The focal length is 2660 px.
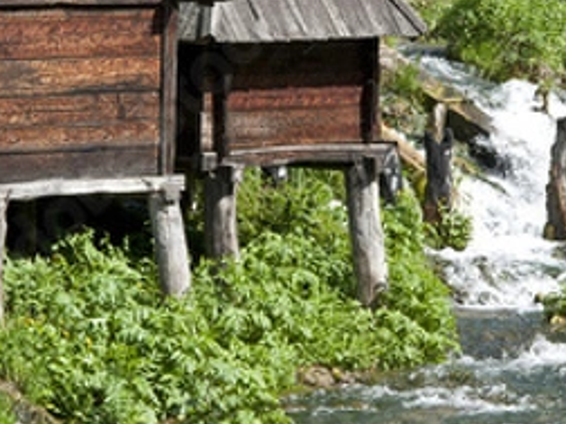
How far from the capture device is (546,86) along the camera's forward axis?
103 feet

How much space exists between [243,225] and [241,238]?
0.62 feet

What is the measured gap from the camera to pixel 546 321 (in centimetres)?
2536

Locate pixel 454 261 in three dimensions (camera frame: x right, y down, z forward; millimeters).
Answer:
(1738, 499, 27008)

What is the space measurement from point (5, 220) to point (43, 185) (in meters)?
0.68

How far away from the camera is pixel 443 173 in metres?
27.8

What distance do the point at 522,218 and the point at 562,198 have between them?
1.91 ft

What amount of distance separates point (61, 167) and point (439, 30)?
1088 cm

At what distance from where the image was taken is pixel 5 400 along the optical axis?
21.0 meters

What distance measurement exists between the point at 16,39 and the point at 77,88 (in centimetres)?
73

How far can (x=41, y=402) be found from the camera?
21474mm

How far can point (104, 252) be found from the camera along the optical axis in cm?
2404

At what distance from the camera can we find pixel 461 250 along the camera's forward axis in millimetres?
27761

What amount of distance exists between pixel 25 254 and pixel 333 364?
9.64 feet

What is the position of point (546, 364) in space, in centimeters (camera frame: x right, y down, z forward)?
(239, 138, 2425)

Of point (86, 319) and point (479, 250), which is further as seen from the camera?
point (479, 250)

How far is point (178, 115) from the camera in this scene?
24234mm

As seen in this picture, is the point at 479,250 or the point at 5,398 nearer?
the point at 5,398

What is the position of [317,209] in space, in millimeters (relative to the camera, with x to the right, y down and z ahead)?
(342, -22, 26138)

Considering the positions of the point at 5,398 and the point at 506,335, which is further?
the point at 506,335

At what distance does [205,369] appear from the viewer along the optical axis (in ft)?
71.6
